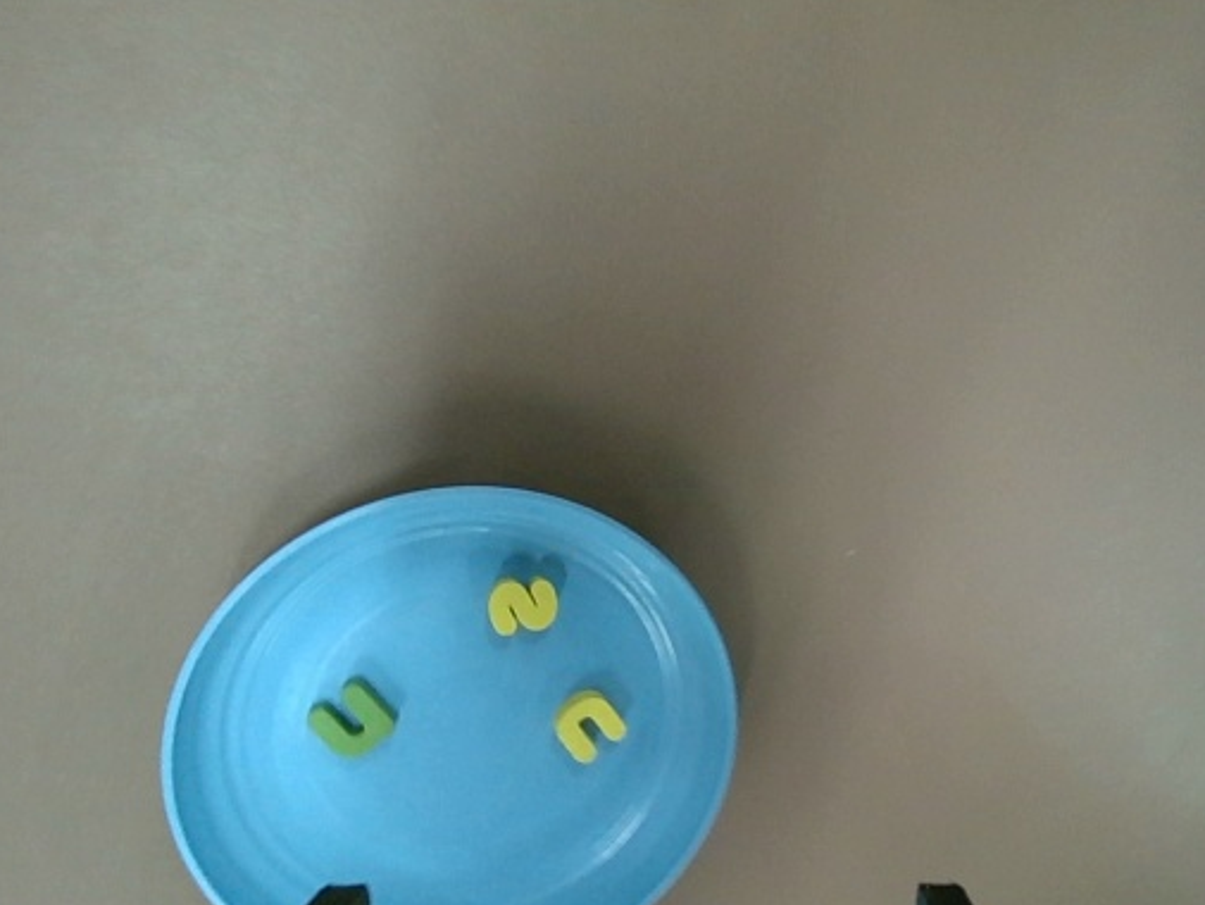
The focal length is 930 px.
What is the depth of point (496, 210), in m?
0.31
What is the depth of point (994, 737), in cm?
43.1
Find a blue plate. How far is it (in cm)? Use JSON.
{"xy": [503, 853], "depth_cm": 36.0}
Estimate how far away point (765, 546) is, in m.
0.37
